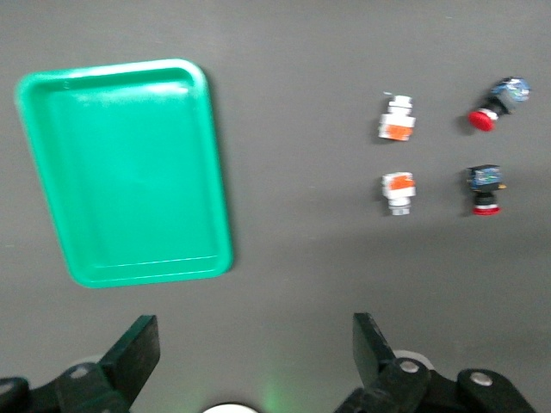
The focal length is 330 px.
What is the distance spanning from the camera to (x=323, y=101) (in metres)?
0.50

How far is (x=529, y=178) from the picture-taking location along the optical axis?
53.5cm

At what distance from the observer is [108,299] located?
584 mm

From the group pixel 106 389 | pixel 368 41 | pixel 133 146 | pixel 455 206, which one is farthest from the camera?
pixel 455 206

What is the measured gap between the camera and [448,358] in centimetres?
62.9

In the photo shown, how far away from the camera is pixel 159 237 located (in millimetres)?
552

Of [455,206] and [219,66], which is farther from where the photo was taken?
[455,206]

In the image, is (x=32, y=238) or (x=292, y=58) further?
(x=32, y=238)

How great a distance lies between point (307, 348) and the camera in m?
0.62

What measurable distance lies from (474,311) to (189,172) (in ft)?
1.83

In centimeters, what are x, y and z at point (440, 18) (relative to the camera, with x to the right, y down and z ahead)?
(23.0, -27.2, 46.8)

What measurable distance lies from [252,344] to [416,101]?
498 mm

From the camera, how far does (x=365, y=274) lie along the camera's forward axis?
577 mm

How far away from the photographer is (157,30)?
46.6 cm

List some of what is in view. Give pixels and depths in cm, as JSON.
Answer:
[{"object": "green tray", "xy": [129, 171], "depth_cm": 52.1}, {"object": "white buttons", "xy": [396, 119], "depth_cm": 48.2}]

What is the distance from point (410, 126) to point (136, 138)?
40.9 centimetres

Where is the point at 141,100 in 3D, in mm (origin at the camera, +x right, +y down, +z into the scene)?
(-202, -163, 492)

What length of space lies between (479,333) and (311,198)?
1.354ft
